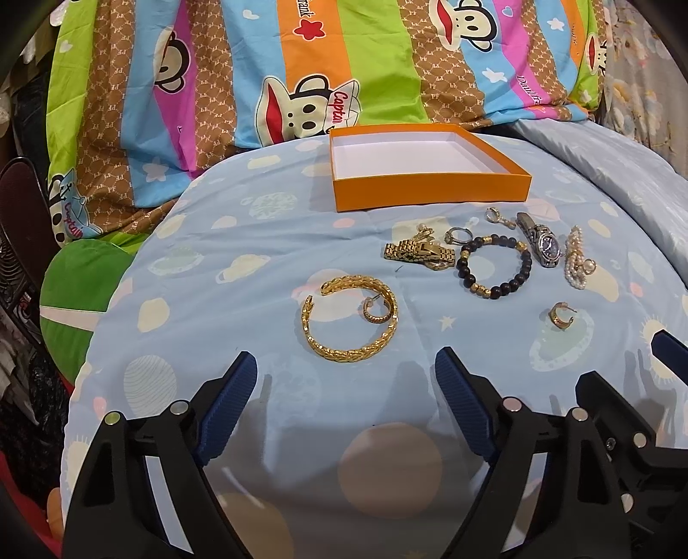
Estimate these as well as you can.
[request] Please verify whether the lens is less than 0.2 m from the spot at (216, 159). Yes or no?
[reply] no
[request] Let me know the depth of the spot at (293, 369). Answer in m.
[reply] ~0.138 m
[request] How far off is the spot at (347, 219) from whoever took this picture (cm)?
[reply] ~23.0 cm
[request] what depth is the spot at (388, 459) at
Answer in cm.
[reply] ~10.0 cm
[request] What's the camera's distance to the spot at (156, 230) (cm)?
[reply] ~27.0 cm
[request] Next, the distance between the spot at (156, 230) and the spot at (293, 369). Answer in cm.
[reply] ~27.1 cm
